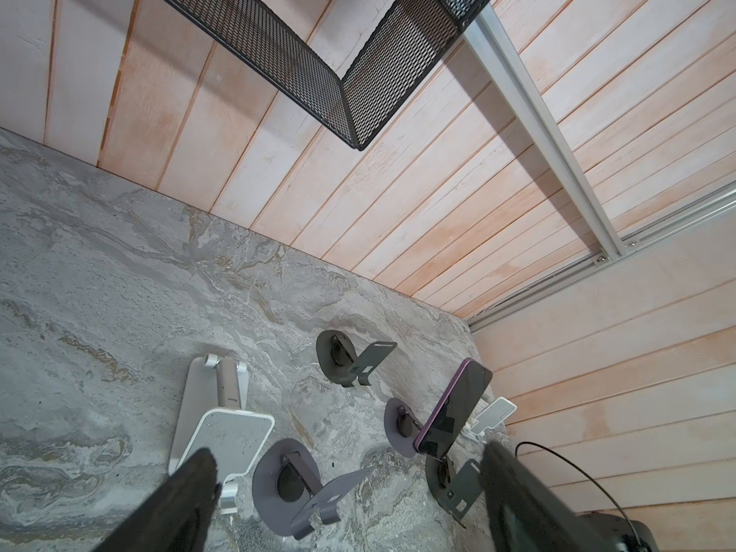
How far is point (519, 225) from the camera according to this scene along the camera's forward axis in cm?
65.9

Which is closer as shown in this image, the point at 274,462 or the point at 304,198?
the point at 274,462

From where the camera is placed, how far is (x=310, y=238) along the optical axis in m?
0.550

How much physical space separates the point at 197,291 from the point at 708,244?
94.7cm

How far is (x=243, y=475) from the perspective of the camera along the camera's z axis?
0.930 feet

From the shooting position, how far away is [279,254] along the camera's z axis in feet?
1.644

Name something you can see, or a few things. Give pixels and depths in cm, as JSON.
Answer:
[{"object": "phone", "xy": [454, 405], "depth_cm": 45.3}]

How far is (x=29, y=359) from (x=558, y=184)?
0.749 m

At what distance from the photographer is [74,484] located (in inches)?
8.68

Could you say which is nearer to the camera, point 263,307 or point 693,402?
point 263,307

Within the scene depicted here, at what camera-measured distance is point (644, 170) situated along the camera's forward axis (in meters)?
0.599

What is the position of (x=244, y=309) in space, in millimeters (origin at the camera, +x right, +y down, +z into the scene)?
(-167, 42, 405)

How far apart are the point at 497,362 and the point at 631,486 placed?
1.117 feet

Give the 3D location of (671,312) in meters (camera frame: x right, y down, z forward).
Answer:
(0.624, 0.071, 0.684)

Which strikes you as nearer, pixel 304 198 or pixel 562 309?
pixel 304 198

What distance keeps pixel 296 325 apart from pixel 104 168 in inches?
12.24

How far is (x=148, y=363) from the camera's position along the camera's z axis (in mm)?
296

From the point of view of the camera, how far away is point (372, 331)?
578mm
